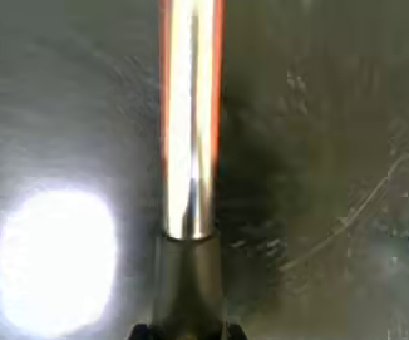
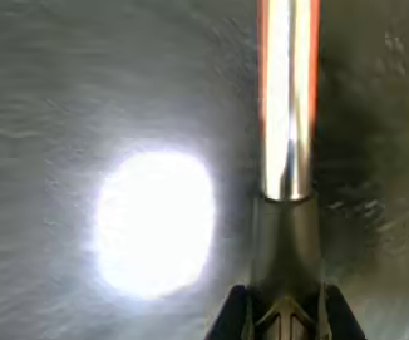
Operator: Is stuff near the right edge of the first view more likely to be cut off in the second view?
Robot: Yes
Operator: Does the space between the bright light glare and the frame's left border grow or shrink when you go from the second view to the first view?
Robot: Shrink
